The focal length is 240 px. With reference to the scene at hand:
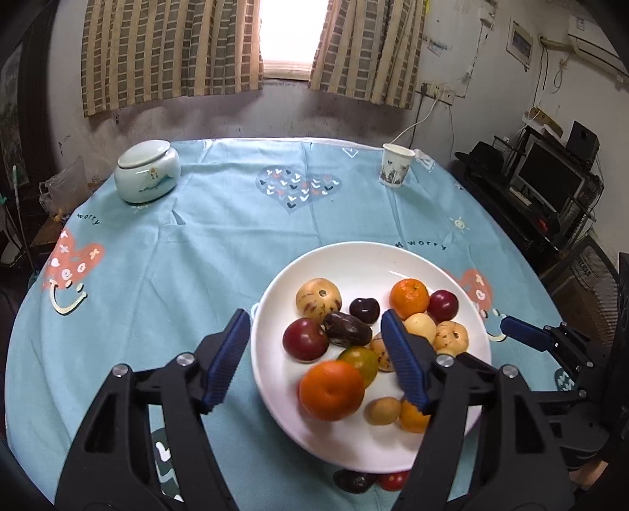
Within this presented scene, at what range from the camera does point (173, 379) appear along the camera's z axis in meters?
0.059

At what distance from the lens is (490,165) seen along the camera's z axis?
0.947 m

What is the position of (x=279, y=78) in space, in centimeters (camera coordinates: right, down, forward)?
(-14.6, -72.5, 83.1)

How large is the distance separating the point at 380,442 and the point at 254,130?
113.0 cm

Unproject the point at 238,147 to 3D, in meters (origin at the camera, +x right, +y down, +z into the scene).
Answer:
(-0.186, -0.251, 0.537)

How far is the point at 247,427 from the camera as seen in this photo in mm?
159

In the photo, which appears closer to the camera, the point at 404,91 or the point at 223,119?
the point at 404,91

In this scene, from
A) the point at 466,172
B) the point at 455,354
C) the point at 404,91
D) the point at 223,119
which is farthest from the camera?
the point at 466,172

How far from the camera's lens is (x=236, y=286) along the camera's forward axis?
0.266 meters

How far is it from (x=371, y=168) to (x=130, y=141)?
111.6 centimetres

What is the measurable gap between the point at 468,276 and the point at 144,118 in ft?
4.254

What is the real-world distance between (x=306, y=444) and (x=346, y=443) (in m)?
0.044

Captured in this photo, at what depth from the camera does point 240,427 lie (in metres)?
0.158

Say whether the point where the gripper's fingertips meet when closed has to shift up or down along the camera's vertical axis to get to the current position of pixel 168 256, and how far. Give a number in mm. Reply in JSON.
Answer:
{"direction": "up", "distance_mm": 25}

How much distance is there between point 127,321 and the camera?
7.97 inches

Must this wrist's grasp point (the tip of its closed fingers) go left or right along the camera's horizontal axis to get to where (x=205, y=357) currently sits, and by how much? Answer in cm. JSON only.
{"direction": "left", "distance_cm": 4.0}

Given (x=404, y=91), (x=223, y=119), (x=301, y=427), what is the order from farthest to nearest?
(x=223, y=119) > (x=404, y=91) > (x=301, y=427)

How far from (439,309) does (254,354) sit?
7.76 inches

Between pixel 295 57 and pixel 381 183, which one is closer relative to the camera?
pixel 381 183

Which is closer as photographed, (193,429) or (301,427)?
(193,429)

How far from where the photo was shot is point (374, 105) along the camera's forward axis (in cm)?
96.1

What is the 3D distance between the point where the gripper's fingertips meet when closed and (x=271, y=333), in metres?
0.100

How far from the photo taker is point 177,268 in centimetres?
26.8

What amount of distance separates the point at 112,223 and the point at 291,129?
0.899 m

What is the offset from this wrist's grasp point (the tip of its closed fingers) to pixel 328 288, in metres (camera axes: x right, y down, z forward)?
(0.014, 0.004, 0.107)

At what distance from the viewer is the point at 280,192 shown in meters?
0.422

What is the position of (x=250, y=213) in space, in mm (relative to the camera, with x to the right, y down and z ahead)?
(-100, -56, 366)
